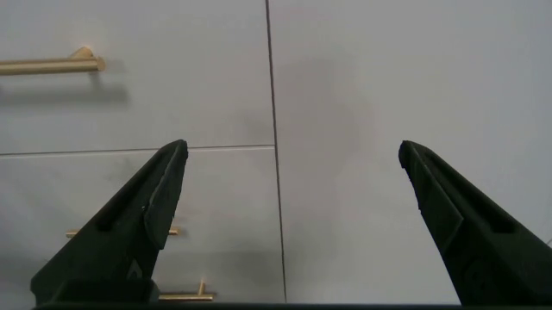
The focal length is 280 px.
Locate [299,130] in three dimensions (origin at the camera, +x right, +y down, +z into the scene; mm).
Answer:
(30, -27, 324)

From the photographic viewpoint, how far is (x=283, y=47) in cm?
26.1

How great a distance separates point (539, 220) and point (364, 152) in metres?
0.299

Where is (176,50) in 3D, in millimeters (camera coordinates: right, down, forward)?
(-89, -95, 257)

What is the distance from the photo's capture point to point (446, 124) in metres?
0.329

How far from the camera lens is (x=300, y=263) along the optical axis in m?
0.471

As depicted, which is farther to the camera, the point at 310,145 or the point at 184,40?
the point at 310,145

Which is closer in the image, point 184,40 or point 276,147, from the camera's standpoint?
point 184,40

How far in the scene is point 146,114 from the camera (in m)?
0.303

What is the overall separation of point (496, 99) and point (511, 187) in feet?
0.479

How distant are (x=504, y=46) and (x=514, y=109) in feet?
0.298

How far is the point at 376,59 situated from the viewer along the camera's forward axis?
27.4 centimetres

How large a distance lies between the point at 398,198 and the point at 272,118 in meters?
0.215

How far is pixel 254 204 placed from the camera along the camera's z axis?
40.2 centimetres

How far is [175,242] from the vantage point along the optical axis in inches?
18.49

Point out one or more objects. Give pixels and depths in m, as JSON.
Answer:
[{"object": "drawer fronts", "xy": [129, 102], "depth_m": 0.292}]

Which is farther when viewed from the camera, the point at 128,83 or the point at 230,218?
the point at 230,218

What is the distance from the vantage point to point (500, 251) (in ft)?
0.231
